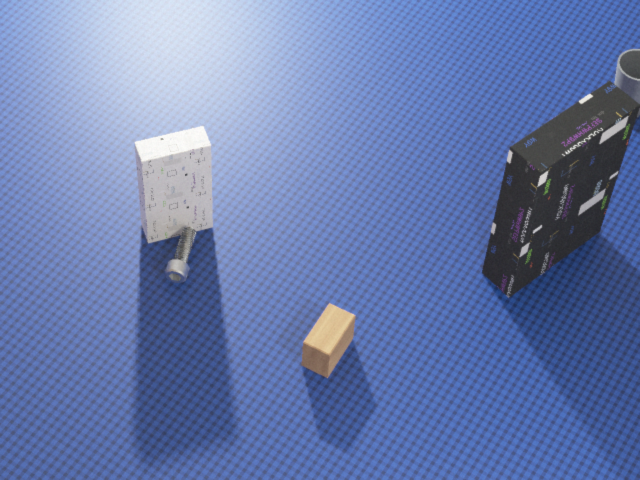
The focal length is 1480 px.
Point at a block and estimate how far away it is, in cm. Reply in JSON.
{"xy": [328, 340], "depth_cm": 194.0}
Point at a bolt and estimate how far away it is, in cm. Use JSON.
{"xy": [181, 257], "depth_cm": 205.3}
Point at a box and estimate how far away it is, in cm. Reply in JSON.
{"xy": [174, 183], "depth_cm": 201.0}
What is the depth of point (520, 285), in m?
2.063
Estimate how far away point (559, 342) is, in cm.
202.4
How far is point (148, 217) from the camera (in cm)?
204.8
